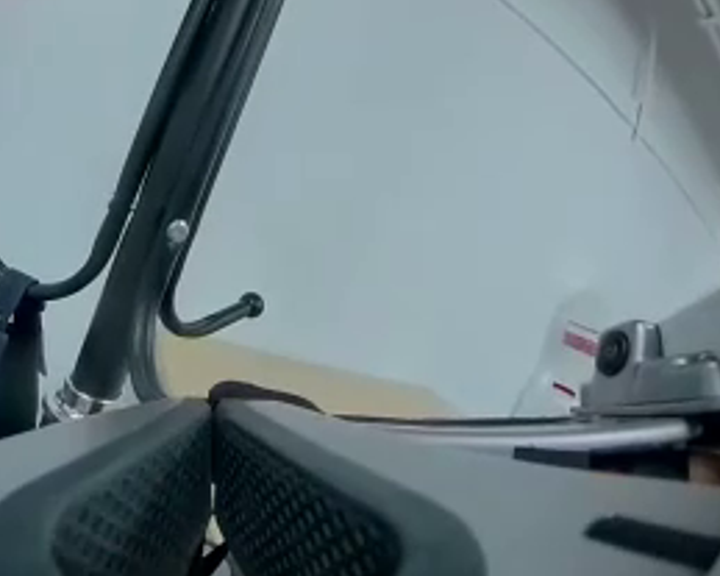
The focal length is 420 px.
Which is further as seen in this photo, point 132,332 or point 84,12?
point 84,12

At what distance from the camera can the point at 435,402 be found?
172.2 cm

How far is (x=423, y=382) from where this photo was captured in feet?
5.767

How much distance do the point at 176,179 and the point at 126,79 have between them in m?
0.981

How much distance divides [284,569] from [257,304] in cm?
26.9

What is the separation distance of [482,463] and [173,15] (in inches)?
48.51

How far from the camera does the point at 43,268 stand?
91.3 cm

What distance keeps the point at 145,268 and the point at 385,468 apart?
17.3 cm

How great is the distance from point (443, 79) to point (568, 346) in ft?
4.382

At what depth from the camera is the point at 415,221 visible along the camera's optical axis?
151.8 cm

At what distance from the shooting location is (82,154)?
34.84 inches

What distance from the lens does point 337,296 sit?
144.6cm

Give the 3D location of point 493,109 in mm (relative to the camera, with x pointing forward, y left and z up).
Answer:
(1578, -538, 650)

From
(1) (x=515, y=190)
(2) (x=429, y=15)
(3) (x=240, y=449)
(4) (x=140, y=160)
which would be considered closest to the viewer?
(3) (x=240, y=449)

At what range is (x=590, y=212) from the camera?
203.6cm

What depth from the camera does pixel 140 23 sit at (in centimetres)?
86.7

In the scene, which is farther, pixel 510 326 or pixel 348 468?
pixel 510 326

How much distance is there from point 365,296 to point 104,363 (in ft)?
4.269

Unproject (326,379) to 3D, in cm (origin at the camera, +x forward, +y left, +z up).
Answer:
(143.6, 10.2, -30.5)

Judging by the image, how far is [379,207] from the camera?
1428 millimetres

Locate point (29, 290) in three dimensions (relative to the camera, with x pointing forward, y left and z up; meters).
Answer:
(0.196, 0.188, -0.010)

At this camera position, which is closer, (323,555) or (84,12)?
(323,555)

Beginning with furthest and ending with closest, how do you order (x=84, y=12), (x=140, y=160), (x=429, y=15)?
(x=429, y=15) → (x=84, y=12) → (x=140, y=160)
